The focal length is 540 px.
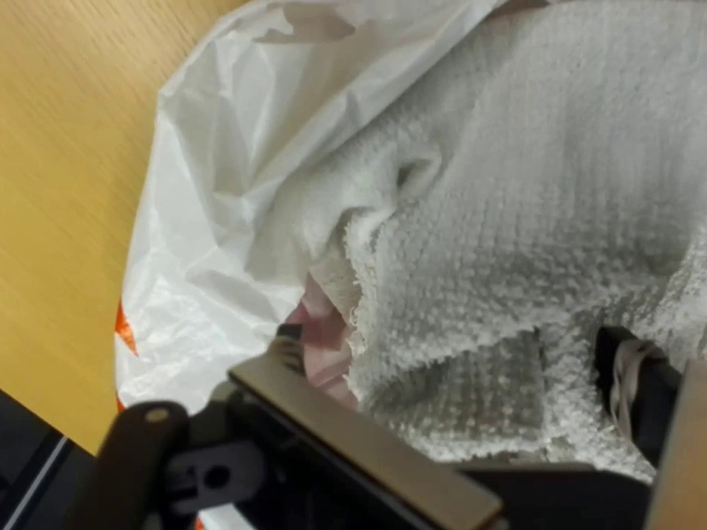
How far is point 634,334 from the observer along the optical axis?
0.160m

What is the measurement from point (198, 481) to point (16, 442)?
3.437 metres

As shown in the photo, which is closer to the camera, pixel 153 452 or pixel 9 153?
pixel 153 452

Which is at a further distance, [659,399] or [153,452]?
[659,399]

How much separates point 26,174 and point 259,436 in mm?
262

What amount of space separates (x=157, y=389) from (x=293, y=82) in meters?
0.156

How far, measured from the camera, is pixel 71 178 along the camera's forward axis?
28.9 cm

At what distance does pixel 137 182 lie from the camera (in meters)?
0.283

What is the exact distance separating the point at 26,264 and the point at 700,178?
0.358 metres

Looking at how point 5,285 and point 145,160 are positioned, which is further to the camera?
point 5,285

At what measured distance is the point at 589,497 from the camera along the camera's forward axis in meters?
0.088

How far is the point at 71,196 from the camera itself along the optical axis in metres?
0.297

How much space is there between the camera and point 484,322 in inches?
6.16

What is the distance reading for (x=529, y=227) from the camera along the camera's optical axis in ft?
0.516

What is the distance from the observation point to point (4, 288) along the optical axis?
359 mm

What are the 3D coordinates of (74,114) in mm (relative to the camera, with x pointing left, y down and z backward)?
(136, -74, -263)

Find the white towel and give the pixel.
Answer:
[537, 183]

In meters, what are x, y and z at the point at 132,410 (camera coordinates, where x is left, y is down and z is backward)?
(0.042, 0.028, -0.102)
